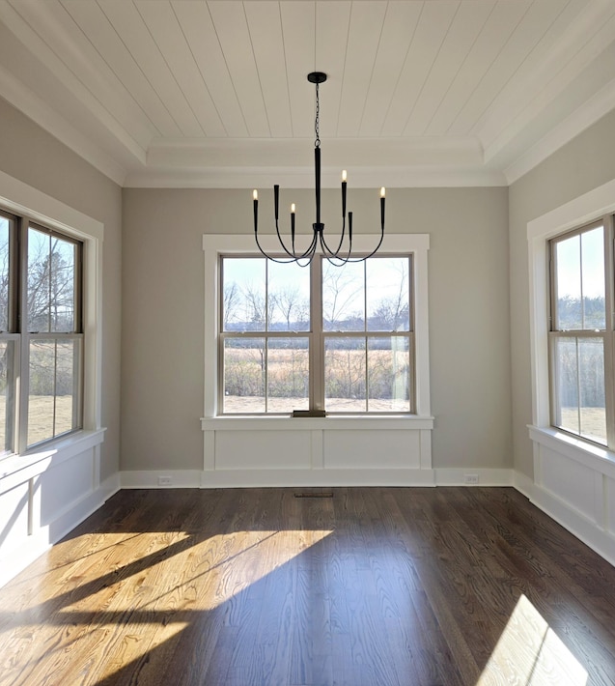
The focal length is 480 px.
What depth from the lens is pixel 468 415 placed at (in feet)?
14.1

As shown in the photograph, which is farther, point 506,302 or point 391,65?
point 506,302

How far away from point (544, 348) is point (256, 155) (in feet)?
9.36

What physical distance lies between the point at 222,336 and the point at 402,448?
191 centimetres

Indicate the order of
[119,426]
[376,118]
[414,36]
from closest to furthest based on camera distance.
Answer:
[414,36], [376,118], [119,426]

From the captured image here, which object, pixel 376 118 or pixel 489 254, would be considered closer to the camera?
pixel 376 118

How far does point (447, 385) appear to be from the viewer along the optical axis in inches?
170

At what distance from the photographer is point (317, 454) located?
14.1ft

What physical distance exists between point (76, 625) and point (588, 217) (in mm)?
3700

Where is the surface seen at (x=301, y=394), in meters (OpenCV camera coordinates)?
(-0.05, 0.47, 4.42)

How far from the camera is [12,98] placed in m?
2.70

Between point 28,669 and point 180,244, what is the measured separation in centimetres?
322

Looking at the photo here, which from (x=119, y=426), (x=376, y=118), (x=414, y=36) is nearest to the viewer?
(x=414, y=36)

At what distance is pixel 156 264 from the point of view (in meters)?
4.29

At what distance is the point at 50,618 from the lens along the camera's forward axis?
2.28 metres

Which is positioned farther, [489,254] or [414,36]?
[489,254]

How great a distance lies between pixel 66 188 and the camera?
10.9 ft

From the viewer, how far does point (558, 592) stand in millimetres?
2480

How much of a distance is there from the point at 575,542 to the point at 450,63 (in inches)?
122

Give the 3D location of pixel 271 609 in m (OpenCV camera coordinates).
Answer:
(-0.17, 1.30, 2.35)

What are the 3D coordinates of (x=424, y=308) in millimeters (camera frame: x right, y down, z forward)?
(1044, -306, 4304)

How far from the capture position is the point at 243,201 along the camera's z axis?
14.1 feet

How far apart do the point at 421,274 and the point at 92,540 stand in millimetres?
3294
